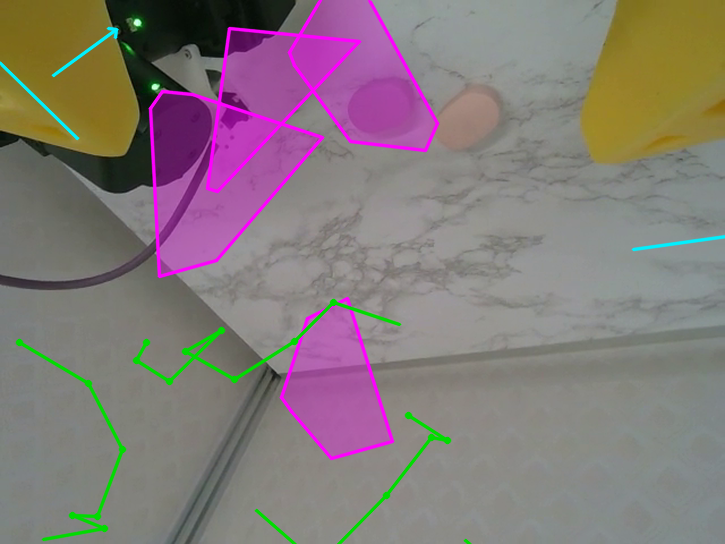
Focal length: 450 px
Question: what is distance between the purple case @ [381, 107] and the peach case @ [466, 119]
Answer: 2.9 inches

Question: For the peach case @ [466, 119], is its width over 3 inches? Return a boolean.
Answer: False

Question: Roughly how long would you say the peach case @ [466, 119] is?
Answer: 2.4 inches

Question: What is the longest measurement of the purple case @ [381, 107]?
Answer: 2.4 inches

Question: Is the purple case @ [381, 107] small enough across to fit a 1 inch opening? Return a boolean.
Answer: False

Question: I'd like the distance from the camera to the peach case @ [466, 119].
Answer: 14.7 inches

